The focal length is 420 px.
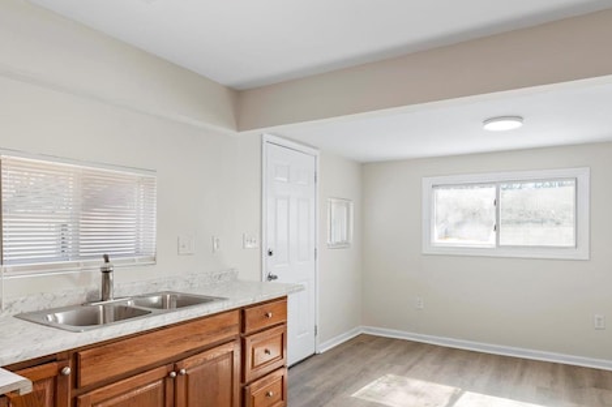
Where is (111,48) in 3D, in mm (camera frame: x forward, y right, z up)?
(2347, -1037, 823)

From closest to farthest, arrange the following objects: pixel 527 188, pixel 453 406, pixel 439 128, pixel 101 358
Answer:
1. pixel 101 358
2. pixel 453 406
3. pixel 439 128
4. pixel 527 188

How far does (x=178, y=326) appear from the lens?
1.99 m

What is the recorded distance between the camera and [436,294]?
4779 millimetres

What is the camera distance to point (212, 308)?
2145 millimetres

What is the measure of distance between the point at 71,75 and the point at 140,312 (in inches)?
48.6

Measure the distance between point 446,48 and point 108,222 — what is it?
214cm

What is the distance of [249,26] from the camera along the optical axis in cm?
219

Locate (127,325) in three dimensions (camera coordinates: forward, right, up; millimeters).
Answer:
(1755, -740, -510)

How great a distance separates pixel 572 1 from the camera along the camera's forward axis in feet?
6.17

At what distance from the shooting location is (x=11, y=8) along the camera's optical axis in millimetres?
1951

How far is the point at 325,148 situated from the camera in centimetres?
444

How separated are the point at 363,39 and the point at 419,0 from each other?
1.47 ft

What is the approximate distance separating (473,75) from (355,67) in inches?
28.7

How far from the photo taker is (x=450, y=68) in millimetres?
2335

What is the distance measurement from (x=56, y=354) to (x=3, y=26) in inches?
56.0

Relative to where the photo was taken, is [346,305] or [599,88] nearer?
[599,88]

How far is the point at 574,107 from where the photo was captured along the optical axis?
9.52 ft

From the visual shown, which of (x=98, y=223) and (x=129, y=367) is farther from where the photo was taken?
(x=98, y=223)

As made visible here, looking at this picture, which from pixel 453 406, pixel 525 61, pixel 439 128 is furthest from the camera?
pixel 439 128

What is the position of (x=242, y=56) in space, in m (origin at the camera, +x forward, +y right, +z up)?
(2.57, -0.38, 0.87)

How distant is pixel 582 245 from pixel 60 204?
4383mm

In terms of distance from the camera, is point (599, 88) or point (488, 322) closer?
point (599, 88)
